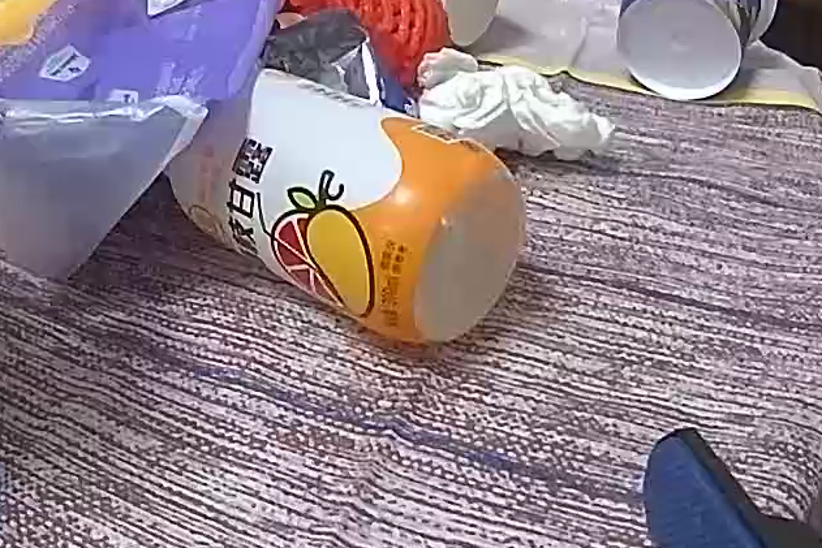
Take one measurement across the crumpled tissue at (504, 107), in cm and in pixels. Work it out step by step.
Real size ≈ 7.8 cm
Edge pixels: (422, 87), (611, 134)
Size in the image = sqrt((611 - 422)^2 + (134 - 87)^2) = 195 px
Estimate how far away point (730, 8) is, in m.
0.325
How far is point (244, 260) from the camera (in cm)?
27.7
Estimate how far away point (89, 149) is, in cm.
22.5
